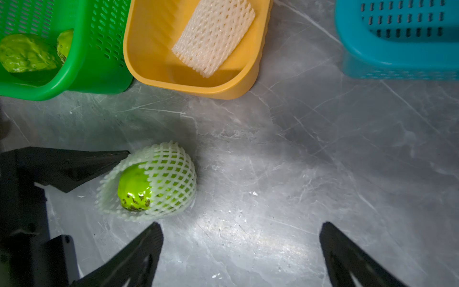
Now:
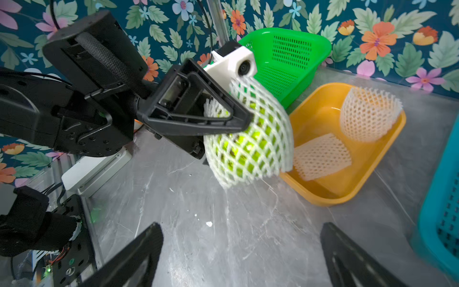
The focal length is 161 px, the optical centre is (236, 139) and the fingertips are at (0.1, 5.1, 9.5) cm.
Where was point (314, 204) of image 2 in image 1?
[234, 98]
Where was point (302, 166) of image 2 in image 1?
[196, 59]
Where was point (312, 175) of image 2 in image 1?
[214, 65]
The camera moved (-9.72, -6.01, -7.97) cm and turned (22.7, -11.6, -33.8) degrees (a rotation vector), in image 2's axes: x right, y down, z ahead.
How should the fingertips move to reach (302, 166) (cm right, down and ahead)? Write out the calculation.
In image 1: (196, 59)
Lens distortion: small
With the camera's turn undone = (196, 59) rotated by (-22.7, 11.6, 33.8) degrees = (258, 127)
Disparity in x = 258 - 302 = -44 px
Pixels from centre = 258 - 236 = 22 px
Depth = (focal length * move right - pixels from centre * move ahead) / disparity = (161 * (-9.72) - 22 * (-7.97)) / (-44) = (-1564.92 - (-175.34)) / (-44) = -1389.58 / (-44) = 31.6 cm
Right of the camera: about 13.0 cm
Down from the camera: about 4.8 cm
From the fingertips = (right, down, depth) - fingertips = (13.0, 4.8, 31.6) - (0.1, 5.1, 9.5) = (12.9, -0.3, 22.1) cm
Between the fingers? no
